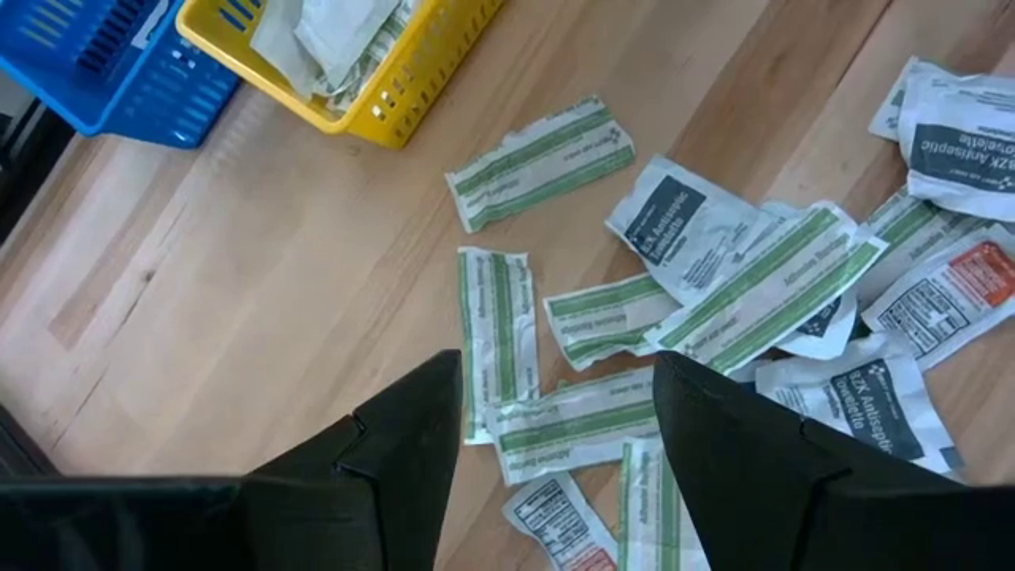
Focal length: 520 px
Quick check: is the green-and-white strip packet at 573,148 narrow enough for fingers that open to 1.6 cm?
Options: No | Yes
No
Toward which side of the frame must the yellow bin at 406,100 be moved to get to the green-and-white strip packet at 573,148? Say left or right.
Options: left | right
right
